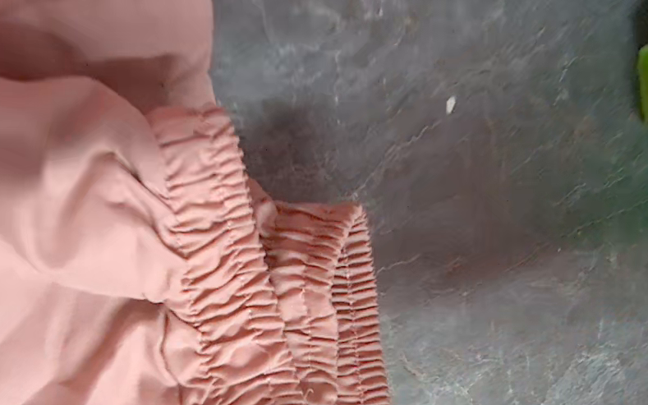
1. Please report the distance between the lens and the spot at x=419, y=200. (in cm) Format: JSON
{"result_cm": 29.1}
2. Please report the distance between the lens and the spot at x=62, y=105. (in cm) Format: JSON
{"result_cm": 15.2}
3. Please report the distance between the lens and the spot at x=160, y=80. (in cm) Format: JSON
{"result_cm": 18.9}
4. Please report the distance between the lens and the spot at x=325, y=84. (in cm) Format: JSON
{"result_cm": 25.9}
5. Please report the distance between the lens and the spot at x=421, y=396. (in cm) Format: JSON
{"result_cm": 29.7}
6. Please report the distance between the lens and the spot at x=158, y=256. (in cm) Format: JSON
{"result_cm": 16.4}
